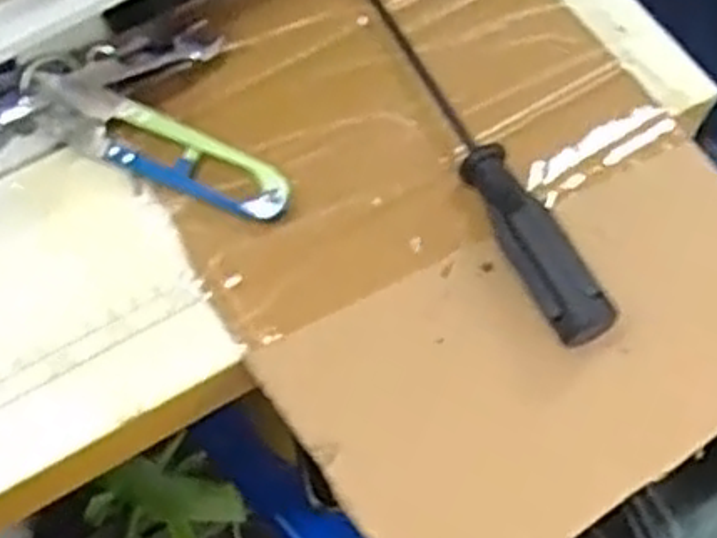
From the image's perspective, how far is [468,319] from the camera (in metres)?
0.41

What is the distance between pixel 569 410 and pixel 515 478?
3.4 centimetres

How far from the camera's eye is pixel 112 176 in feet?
1.41

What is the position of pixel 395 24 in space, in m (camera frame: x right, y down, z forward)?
(0.015, -0.106, 0.463)

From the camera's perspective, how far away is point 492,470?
393 mm

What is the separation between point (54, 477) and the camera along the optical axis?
381mm

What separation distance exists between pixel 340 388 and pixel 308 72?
14.1cm

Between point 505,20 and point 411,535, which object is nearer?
point 411,535

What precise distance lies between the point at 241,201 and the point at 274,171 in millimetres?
18

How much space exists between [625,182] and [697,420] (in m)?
0.10

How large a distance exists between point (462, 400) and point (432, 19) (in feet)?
0.57

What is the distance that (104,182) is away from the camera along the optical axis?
0.43 metres

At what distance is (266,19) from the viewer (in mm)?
460

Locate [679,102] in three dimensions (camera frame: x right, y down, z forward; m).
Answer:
(0.139, -0.072, 0.467)

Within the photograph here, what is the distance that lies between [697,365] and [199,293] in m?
0.20

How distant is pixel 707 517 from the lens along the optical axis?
1.528 ft

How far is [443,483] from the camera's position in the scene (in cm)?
38.9

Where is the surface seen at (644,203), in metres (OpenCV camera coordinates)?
(0.117, -0.027, 0.439)

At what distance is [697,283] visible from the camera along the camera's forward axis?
0.43 metres
